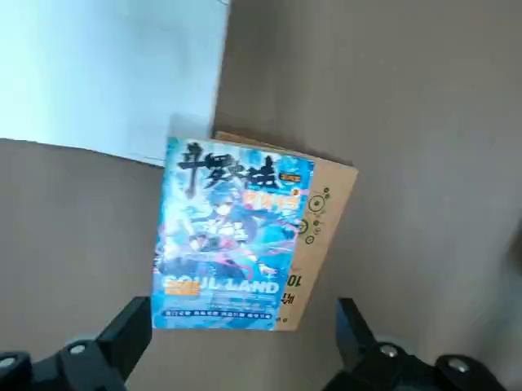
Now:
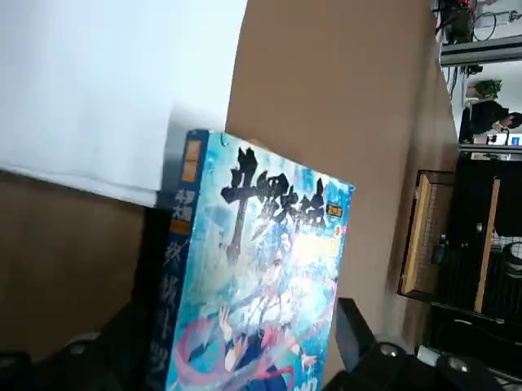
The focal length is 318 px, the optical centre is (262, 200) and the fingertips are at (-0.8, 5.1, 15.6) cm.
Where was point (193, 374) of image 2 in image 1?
[170, 242]
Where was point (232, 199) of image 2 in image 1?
[185, 167]
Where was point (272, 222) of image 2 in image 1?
[221, 181]
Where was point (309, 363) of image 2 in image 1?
[268, 272]
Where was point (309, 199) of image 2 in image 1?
[257, 169]
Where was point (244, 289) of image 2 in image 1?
[202, 213]
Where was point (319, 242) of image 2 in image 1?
[272, 197]
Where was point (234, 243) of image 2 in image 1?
[191, 188]
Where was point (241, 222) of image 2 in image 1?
[194, 179]
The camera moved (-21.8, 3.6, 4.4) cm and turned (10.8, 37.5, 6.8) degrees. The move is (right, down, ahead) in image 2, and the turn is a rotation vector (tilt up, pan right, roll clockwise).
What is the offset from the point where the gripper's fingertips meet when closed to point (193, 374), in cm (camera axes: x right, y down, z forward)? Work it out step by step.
Same point in image 1: (170, 242)
Lens distortion: small
Corrected for the turn = (170, 242) rotated by (-10.8, -37.5, -6.8) degrees = (-175, 394)
Shift in x = -175 - 193 = -368 px
Pixels from centre = -175 - 262 = -437 px
Depth = (focal length * move right - pixels from centre * move ahead) / shift = (318 * (-21.8) - (-437) * 4.4) / (-368) = (-6932.4 - (-1922.8)) / (-368) = -5009.6 / (-368) = 13.6 cm
Right of the camera: about -3.0 cm
Down from the camera: about 7.6 cm
From the fingertips = (right, down, depth) - fingertips = (-3.0, 7.6, 13.6) - (-0.8, 5.1, 15.6) = (-2.2, 2.5, -2.0) cm
Would the fingertips close on that exact spot? no
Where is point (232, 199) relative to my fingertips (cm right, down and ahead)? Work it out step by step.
Same point in image 1: (185, 167)
Lens distortion: small
Corrected for the turn = (185, 167) rotated by (-10.8, -37.5, -6.8) degrees = (-134, 260)
Shift in x = -134 - 232 = -366 px
Pixels from centre = -134 - 262 = -396 px
Depth = (focal length * move right - pixels from centre * move ahead) / shift = (318 * (-21.8) - (-396) * 4.4) / (-366) = (-6932.4 - (-1742.4)) / (-366) = -5190 / (-366) = 14.2 cm
Right of the camera = (x - centre x) * depth / focal length = (232 - 262) * 14.2 / 318 = -1.3 cm
Down from the camera = (y - centre y) * depth / focal length = (199 - 200) * 14.2 / 318 = 0.0 cm
From the fingertips = (right, down, depth) - fingertips = (-1.3, 0.0, 14.2) - (-0.8, 5.1, 15.6) = (-0.5, -5.1, -1.4) cm
Would the fingertips close on that exact spot? no
